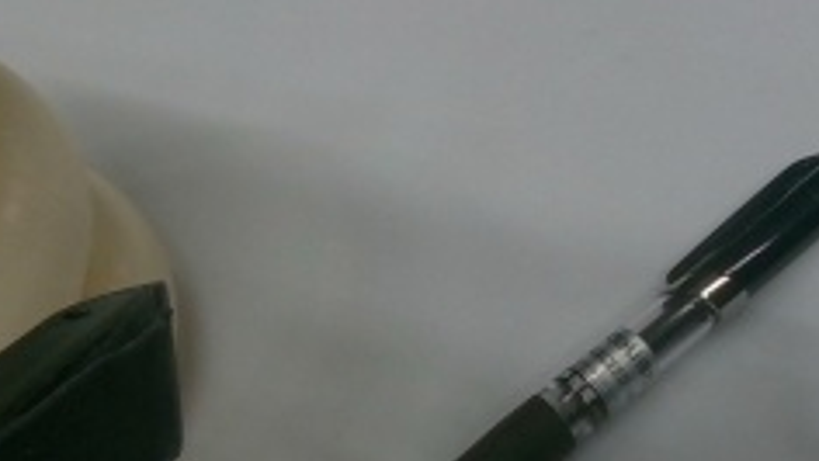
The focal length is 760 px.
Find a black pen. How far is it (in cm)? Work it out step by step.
Pixel: (612, 369)
Edge pixels: (588, 356), (626, 400)
Size in pixels = √((626 - 588)² + (400 - 356)²) = 58 px
Physical size ≈ 1.1 cm
Depth = focal length × physical size / size in pixels = 760 × 1.1 / 58 = 14.4 cm
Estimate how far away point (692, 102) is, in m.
0.18
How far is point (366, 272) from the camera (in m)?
0.17
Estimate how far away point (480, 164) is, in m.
0.18
